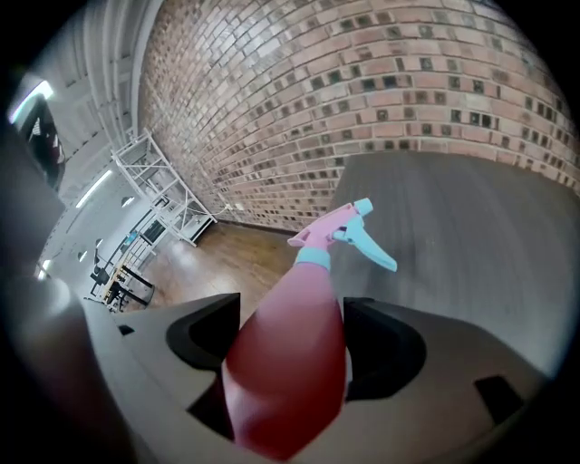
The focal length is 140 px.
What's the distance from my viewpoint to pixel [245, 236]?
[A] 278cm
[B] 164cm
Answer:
[B] 164cm
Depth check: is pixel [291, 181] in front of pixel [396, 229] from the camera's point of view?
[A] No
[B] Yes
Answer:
[A] No
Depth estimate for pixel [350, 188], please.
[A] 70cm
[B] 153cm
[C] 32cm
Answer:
[C] 32cm
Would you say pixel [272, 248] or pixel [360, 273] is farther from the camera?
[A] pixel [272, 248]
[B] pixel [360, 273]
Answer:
[A] pixel [272, 248]
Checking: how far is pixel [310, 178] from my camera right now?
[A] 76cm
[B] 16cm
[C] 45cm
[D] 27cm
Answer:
[A] 76cm
